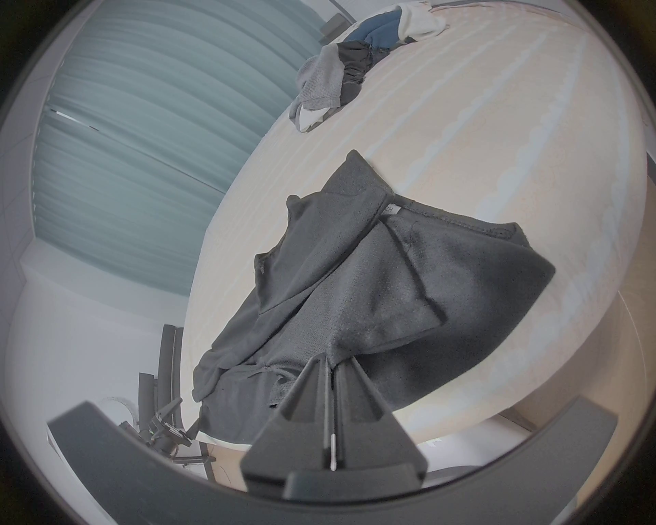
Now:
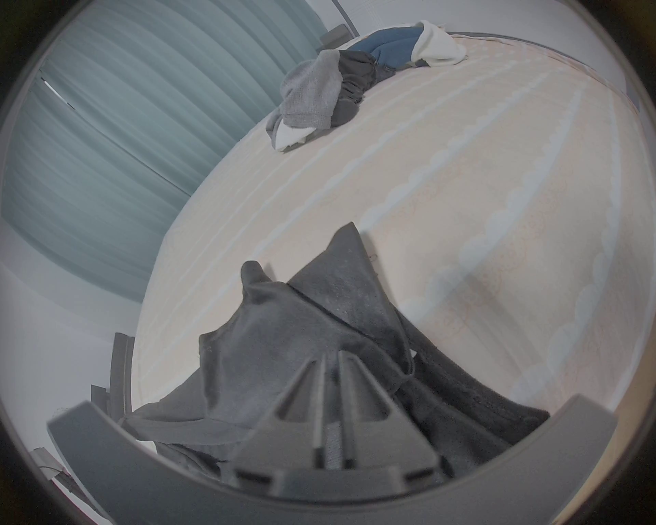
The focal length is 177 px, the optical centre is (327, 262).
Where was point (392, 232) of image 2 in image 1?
[383, 153]
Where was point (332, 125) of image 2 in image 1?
[342, 103]
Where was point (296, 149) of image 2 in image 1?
[316, 127]
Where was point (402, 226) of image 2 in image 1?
[390, 149]
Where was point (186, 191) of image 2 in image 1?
[221, 190]
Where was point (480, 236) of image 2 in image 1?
[438, 139]
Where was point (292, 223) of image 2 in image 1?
[320, 171]
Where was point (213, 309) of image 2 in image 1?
[264, 247]
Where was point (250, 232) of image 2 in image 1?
[290, 188]
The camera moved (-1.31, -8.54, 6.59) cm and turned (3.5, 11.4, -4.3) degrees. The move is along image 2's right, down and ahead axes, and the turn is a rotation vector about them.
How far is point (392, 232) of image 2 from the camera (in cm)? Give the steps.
Same point in image 1: (383, 153)
Lens distortion: too large to triangulate
Depth by eye ≈ 12.9 cm
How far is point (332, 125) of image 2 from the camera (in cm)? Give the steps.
Same point in image 1: (342, 103)
Lens distortion: too large to triangulate
Depth by eye ≈ 25.4 cm
